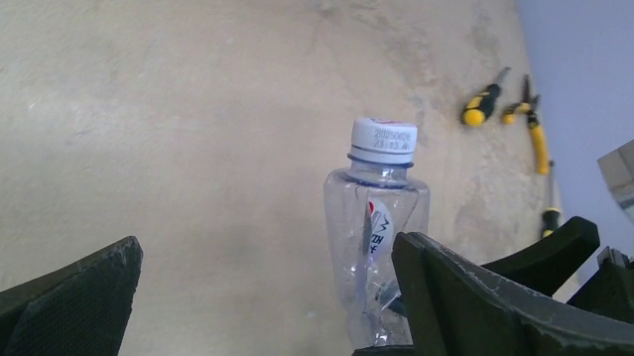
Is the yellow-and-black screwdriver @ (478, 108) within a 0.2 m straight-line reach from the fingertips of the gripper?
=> No
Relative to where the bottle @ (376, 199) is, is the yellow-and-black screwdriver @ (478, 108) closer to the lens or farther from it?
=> Farther
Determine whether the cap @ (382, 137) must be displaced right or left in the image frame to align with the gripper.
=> Left
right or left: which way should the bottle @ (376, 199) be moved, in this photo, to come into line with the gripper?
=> Left
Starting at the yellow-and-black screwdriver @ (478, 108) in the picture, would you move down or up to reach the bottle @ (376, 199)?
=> Down
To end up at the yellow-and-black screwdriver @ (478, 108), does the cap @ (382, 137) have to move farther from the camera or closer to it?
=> Farther
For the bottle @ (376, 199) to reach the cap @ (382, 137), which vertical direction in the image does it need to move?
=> Up
